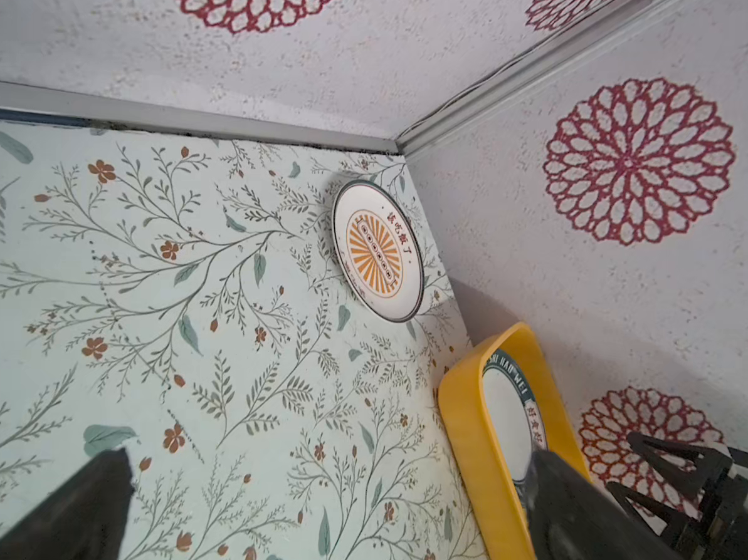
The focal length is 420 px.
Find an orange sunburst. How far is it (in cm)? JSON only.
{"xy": [372, 242], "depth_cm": 54.9}
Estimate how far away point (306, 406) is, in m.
0.391
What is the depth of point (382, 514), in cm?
41.3
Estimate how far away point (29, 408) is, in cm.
24.8
